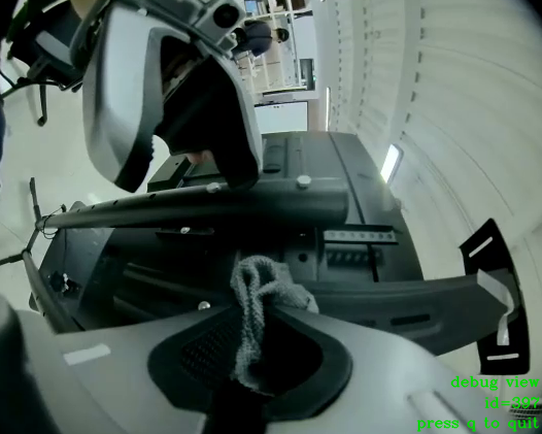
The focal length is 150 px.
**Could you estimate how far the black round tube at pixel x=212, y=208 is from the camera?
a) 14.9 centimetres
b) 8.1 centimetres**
a

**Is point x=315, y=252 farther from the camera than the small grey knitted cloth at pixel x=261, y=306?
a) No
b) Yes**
b

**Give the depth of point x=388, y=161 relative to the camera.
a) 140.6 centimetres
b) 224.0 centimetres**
a

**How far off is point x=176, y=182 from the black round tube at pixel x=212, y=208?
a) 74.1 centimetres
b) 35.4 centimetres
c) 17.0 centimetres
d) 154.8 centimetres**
b

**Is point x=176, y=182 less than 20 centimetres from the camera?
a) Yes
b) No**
b

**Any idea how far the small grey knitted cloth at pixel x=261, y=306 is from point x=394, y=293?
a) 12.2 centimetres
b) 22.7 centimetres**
a

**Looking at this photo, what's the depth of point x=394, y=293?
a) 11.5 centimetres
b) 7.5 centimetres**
a

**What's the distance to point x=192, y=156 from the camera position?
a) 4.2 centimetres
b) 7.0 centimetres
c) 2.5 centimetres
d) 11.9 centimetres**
d

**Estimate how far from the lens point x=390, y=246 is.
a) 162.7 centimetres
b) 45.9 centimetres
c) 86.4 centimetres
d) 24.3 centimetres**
d

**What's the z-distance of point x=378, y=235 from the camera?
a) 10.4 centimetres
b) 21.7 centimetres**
b

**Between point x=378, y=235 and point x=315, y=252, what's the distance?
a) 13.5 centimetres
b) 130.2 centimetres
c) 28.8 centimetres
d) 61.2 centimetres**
a

